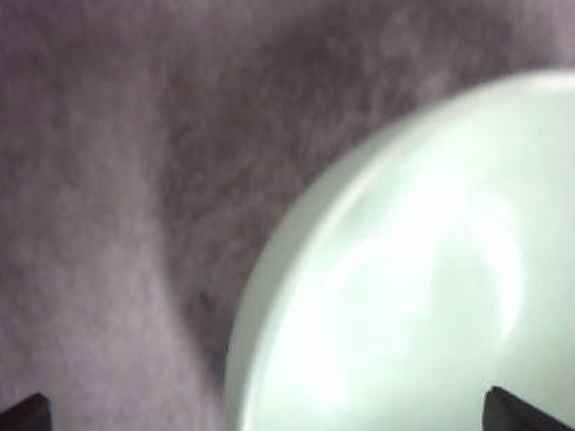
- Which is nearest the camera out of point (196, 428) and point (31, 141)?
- Point (31, 141) is closest.
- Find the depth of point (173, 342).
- About 162 mm from the camera.
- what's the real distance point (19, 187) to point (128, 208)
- I get 25 mm.
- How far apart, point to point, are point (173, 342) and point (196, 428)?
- 26 mm or so.
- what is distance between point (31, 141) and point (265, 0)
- Looks like 66 mm.
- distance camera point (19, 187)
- 143 mm or so.
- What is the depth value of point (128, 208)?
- Depth: 153 mm.
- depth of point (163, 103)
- It's about 153 mm away.
